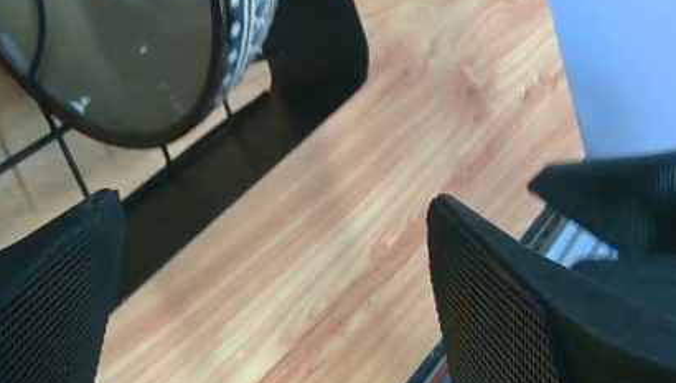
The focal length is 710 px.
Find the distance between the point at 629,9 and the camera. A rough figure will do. roughly 597 mm
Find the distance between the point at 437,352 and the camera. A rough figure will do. roughly 433 mm
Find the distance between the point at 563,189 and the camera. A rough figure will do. roughly 251 mm
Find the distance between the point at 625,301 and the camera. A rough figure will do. roughly 96 mm
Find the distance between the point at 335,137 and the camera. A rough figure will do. roughly 361 mm
